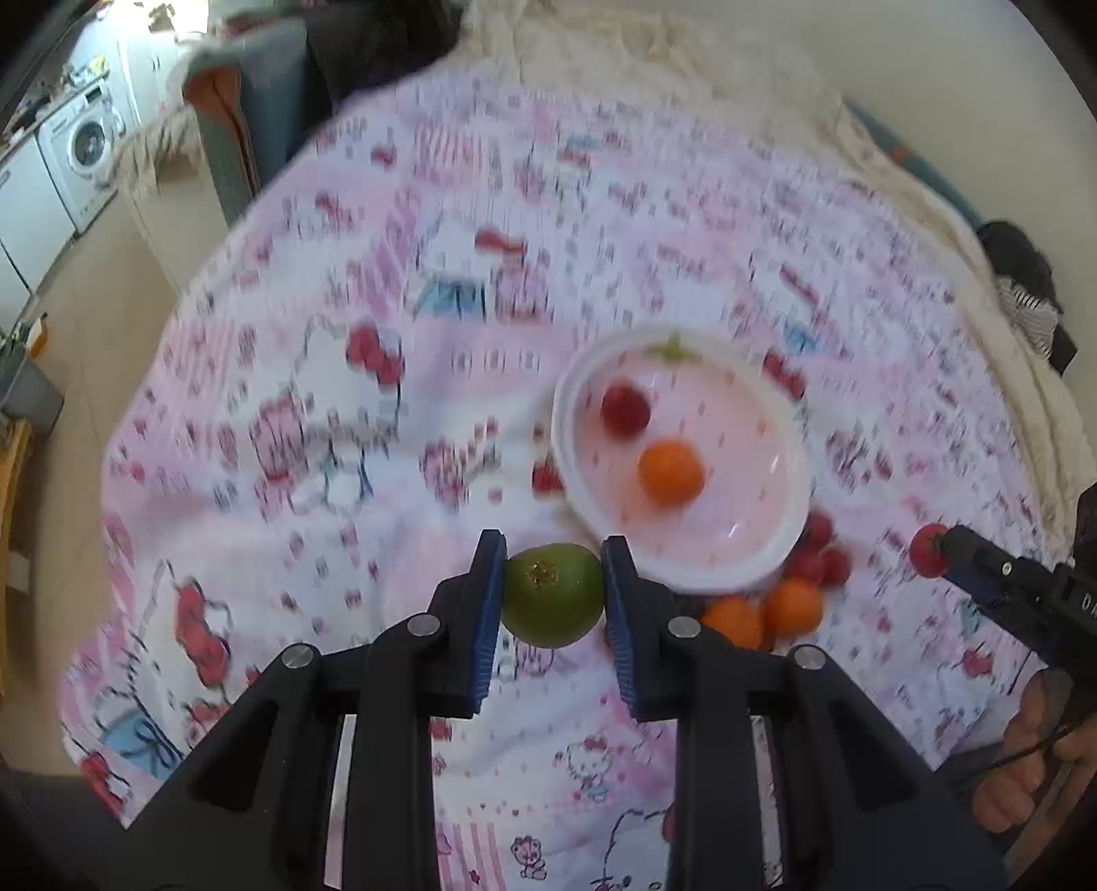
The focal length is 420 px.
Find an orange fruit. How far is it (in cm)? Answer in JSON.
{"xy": [672, 471], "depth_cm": 24.3}
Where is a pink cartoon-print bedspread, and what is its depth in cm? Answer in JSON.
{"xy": [341, 406], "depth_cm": 23.2}
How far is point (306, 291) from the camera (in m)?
0.245
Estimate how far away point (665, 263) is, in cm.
36.9
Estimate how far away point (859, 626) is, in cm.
23.6
